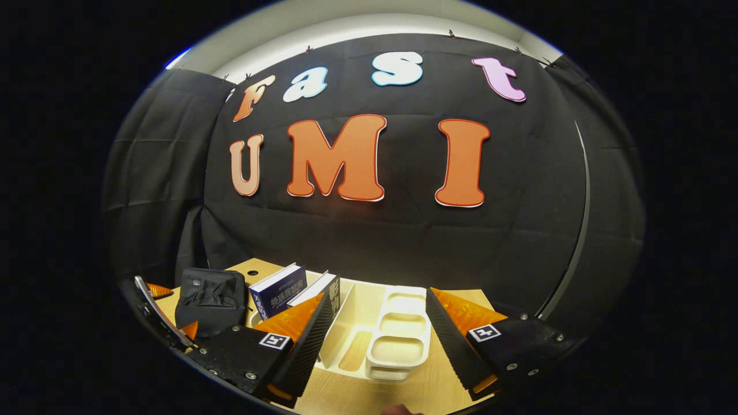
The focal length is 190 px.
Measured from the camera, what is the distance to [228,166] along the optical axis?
748 mm

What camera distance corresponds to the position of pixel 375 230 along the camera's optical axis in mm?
614

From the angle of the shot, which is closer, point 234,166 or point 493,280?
point 493,280

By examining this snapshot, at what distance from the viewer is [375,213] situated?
0.595m

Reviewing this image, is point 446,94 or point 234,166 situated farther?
point 234,166

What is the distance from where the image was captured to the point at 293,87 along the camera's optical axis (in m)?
0.563

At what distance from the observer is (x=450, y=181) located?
1.668 feet

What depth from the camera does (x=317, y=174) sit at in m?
0.598

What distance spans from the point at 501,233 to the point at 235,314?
889 mm

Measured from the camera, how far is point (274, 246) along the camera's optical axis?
30.13 inches

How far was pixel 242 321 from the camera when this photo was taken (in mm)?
342

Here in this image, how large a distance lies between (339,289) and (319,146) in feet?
1.632

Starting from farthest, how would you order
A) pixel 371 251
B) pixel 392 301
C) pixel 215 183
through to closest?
pixel 215 183 → pixel 371 251 → pixel 392 301

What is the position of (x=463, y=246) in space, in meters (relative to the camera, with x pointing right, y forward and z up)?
(0.317, 0.559, -0.133)

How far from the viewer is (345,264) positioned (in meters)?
0.692

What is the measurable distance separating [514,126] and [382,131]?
46.1cm

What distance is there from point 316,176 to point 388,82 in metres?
0.452

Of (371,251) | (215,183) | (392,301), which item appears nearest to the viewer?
(392,301)

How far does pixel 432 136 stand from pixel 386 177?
205 mm

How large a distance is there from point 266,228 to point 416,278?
689mm

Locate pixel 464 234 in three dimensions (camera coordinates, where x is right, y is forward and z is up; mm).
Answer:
(311, 547, -81)

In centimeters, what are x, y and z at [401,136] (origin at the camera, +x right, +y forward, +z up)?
(9.3, 50.4, 25.8)

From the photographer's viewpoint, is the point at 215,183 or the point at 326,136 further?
the point at 215,183
